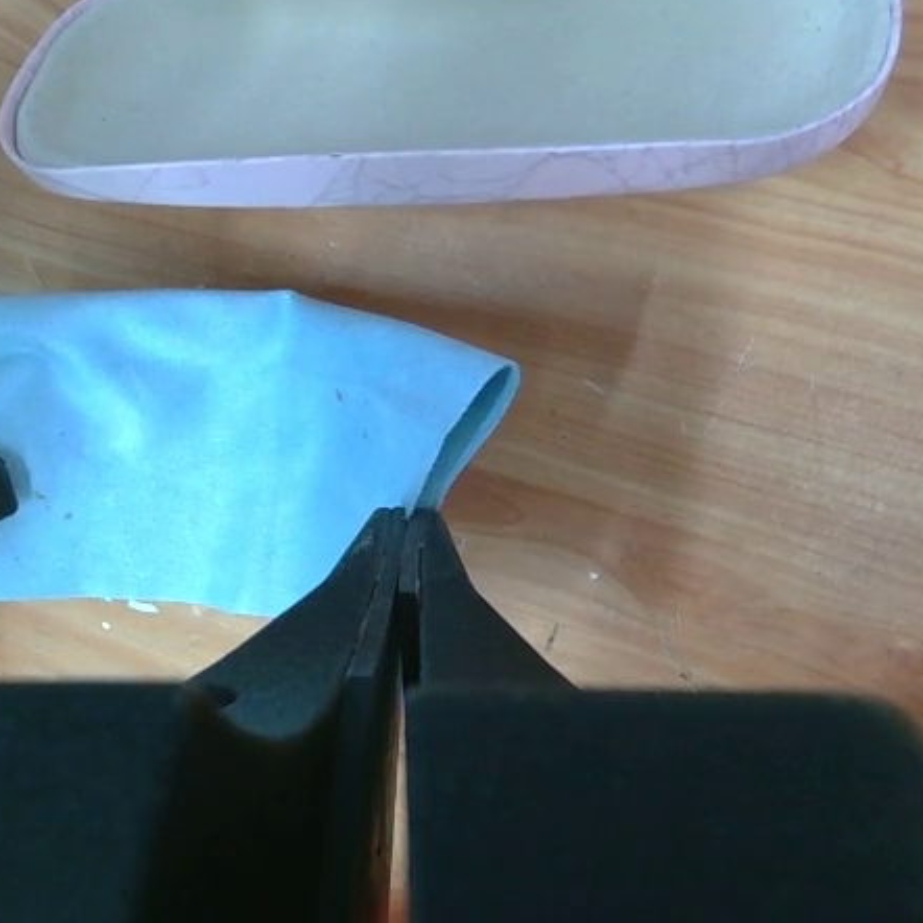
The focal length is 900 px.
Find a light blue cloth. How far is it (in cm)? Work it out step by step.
Position in the image: (209, 422)
Endpoints: (210, 607), (218, 294)
Apparent span = √((218 - 210)² + (607 - 294)²) = 313 px
Actual span ≈ 6.4 cm
Distance from the camera = focal length × actual span / apparent span = 900 × 6.4 / 313 = 18.4 cm
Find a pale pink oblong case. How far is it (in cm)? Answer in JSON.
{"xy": [351, 19], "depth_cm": 18.7}
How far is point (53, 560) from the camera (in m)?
0.185
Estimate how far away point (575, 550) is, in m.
0.193
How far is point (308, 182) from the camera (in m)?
0.149
